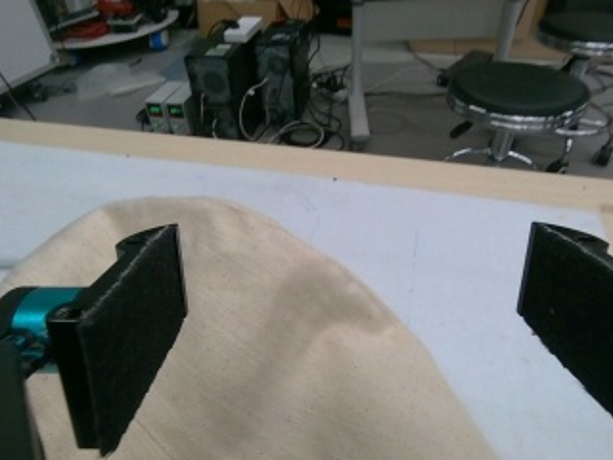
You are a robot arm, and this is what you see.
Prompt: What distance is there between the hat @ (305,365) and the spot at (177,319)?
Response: 0.091 m

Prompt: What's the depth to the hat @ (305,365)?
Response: 0.173 m

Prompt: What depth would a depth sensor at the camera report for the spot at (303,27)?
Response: 1.710 m

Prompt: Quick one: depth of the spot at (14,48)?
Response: 1.997 m

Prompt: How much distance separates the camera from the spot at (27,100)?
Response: 2.189 m

